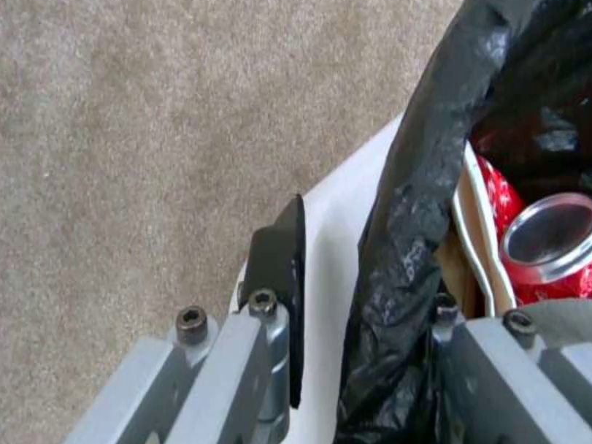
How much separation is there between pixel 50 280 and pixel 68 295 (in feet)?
0.049

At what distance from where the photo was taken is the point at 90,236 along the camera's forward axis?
27.9 cm

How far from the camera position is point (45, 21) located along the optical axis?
0.921 ft

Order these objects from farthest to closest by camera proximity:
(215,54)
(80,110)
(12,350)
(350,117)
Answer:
(350,117), (215,54), (80,110), (12,350)

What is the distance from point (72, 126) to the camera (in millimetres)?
281

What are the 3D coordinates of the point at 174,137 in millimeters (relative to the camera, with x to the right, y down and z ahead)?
(-105, -55, 309)

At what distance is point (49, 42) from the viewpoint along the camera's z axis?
280 millimetres

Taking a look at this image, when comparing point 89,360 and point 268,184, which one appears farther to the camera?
point 268,184

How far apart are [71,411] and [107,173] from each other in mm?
138

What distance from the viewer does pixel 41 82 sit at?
0.276 metres

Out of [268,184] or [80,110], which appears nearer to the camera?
[80,110]

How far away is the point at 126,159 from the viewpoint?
0.294 meters

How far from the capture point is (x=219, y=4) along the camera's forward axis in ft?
1.099

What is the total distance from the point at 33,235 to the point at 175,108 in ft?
0.427

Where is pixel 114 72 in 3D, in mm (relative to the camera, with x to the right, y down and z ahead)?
(-150, -93, 296)

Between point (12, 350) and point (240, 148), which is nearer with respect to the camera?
point (12, 350)

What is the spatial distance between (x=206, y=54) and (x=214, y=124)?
0.049m

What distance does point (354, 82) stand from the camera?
38.5 centimetres

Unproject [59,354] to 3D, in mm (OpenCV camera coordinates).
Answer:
(-176, 74, 264)

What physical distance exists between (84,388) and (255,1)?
0.967 feet

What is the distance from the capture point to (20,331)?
0.257 meters

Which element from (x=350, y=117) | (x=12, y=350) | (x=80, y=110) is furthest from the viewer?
(x=350, y=117)

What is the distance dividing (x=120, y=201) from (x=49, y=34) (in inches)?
4.36
